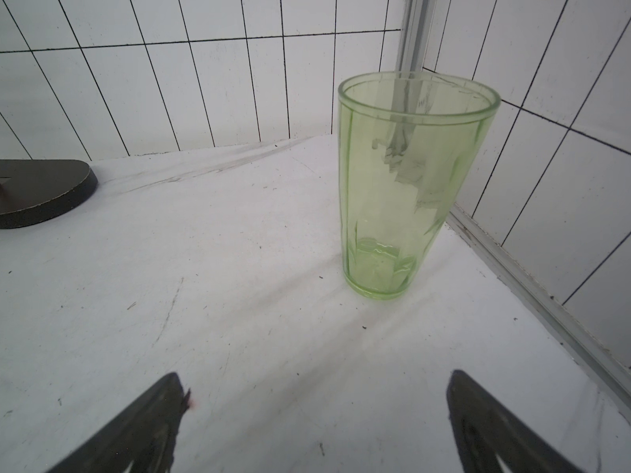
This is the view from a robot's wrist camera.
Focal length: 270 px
- how far point (445, 28) from point (359, 227)
[1] 14 inches
[2] 8 inches
[3] 25 inches
- [1]
- distance from camera to point (220, 109)?
[1] 16 inches
[2] 10 inches
[3] 26 inches
- [1]
- How far does point (419, 382) lie from the point of view of this shot?
- 7 inches.
- closer to camera: point (320, 327) or point (525, 443)?
[1] point (320, 327)
[2] point (525, 443)
- [2]
